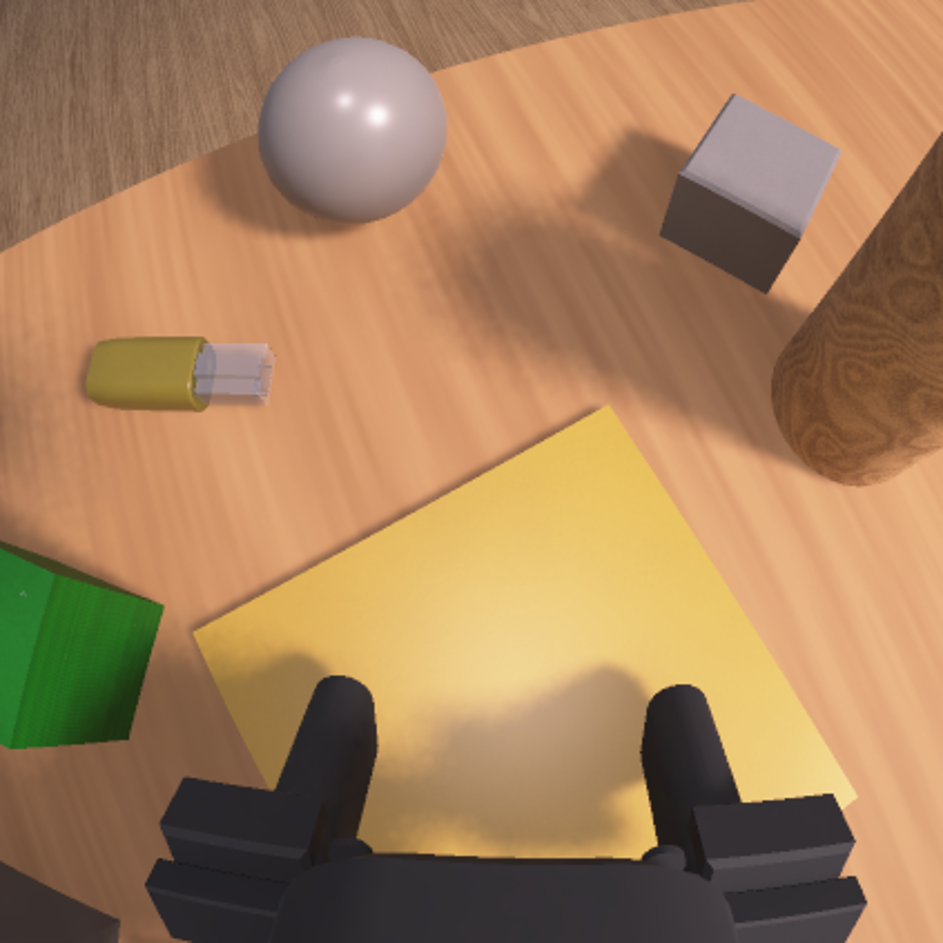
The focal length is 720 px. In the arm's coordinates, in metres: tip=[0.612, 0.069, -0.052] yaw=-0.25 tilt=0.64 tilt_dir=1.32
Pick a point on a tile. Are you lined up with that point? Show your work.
Tile: pixel (522, 660)
Where the gripper would land if lowered vertically: (509, 726)
Offset right in the image ≈ 0.002 m
Offset up in the image ≈ 0.013 m
Image right, in the arm's axes = (cos(yaw), sin(yaw)) = (cos(-0.25), sin(-0.25)) = (0.969, -0.247)
Image up, in the arm's axes = (-sin(yaw), cos(yaw)) = (0.247, 0.969)
Move = offset right × image right + offset up × image up = 0.002 × (0.969, -0.247) + 0.013 × (0.247, 0.969) = (0.005, 0.012) m
New position = tip + move = (0.612, 0.069) + (0.005, 0.012) = (0.617, 0.081) m
Length of the move = √(0.005² + 0.012²) = 0.013 m
Lined up (within 0.02 m)? 0.013 < 0.02, so yes
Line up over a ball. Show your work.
Ball: pixel (353, 130)
Where the gripper would land if lowered vertically: (509, 726)
Offset right in the image ≈ -0.034 m
Offset up in the image ≈ 0.107 m
Image right, in the arm's axes = (cos(yaw), sin(yaw)) = (cos(-0.25), sin(-0.25)) = (0.969, -0.247)
Image up, in the arm's axes = (-sin(yaw), cos(yaw)) = (0.247, 0.969)
Move = offset right × image right + offset up × image up = -0.034 × (0.969, -0.247) + 0.107 × (0.247, 0.969) = (-0.007, 0.112) m
New position = tip + move = (0.612, 0.069) + (-0.007, 0.112) = (0.605, 0.181) m
Length of the move = √((-0.007)² + 0.112²) = 0.112 m
Lined up before the move (within 0.02 m)? 0.112 ≥ 0.02, so no
